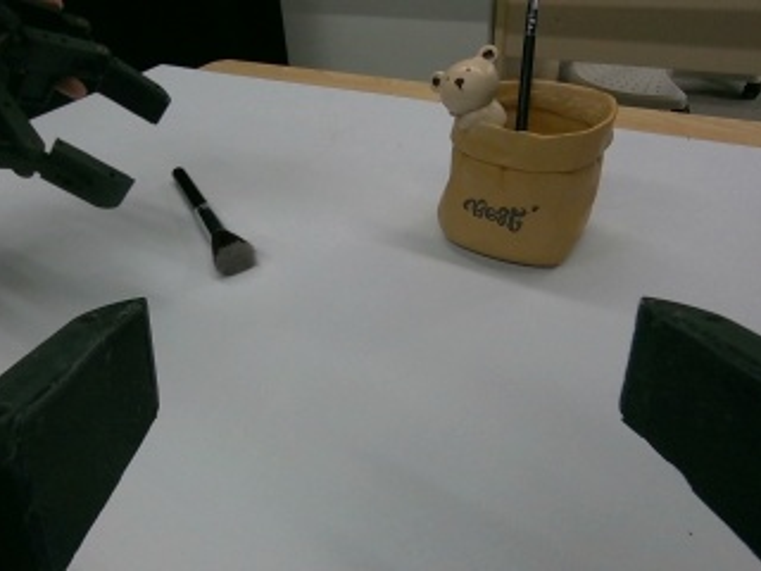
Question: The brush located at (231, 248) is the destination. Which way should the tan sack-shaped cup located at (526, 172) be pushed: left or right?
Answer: left

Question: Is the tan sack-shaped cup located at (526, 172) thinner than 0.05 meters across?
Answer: no

